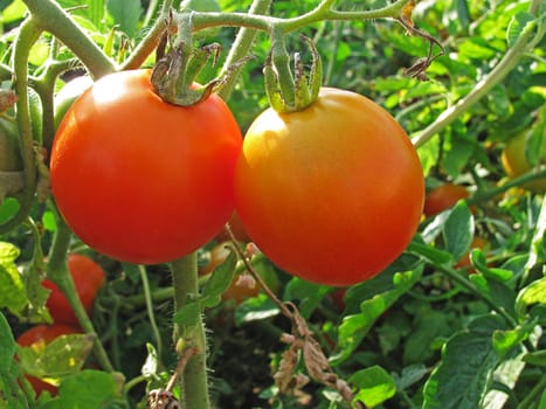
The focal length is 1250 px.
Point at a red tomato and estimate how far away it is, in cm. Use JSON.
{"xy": [329, 188], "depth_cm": 41.0}
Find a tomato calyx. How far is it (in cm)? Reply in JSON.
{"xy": [185, 64], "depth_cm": 42.2}
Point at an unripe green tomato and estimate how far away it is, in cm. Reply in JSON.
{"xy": [69, 96], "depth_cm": 48.8}
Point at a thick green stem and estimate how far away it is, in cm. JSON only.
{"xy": [70, 288], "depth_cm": 58.0}
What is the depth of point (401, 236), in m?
0.427
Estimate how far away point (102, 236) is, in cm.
42.7
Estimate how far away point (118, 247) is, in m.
0.429
